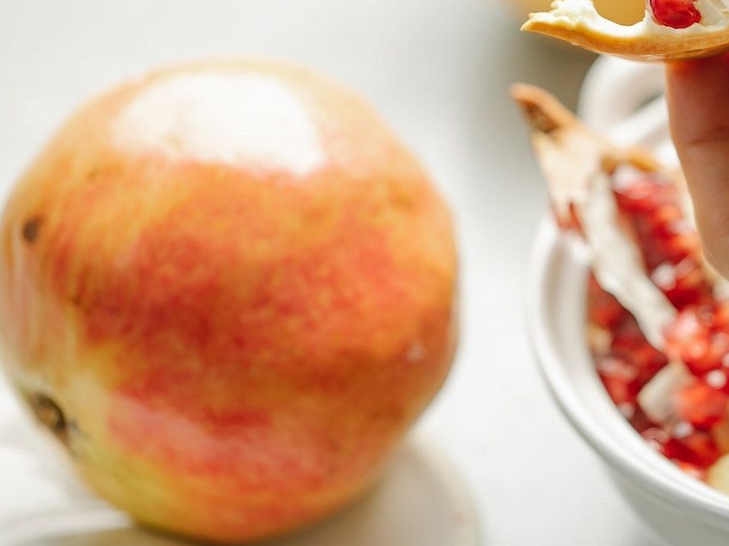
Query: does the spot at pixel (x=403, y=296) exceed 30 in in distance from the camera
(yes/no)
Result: no
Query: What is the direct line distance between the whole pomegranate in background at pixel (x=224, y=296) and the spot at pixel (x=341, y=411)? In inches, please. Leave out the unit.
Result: 1.4
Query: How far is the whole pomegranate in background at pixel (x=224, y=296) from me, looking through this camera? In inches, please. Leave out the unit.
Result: 18.9
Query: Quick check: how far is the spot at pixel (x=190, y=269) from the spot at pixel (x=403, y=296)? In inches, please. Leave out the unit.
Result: 1.9
